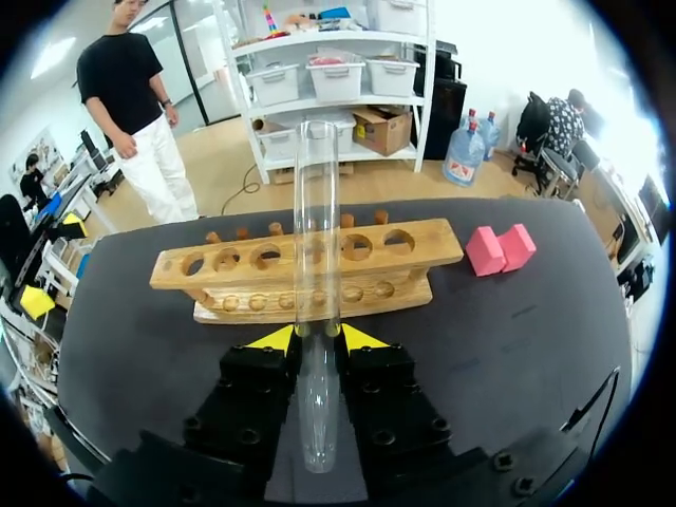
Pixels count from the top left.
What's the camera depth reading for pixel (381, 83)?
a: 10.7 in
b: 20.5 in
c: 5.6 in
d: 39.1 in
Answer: d
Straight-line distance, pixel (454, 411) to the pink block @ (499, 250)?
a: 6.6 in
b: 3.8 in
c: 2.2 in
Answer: a
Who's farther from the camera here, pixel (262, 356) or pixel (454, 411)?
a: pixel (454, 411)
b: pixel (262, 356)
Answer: a
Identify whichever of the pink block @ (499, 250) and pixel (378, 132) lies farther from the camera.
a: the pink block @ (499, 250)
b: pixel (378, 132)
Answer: b
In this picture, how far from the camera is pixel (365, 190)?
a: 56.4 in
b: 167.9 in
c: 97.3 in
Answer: a
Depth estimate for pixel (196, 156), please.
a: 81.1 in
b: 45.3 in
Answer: a
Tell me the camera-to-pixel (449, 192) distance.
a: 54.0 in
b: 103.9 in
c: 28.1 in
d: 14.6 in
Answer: a
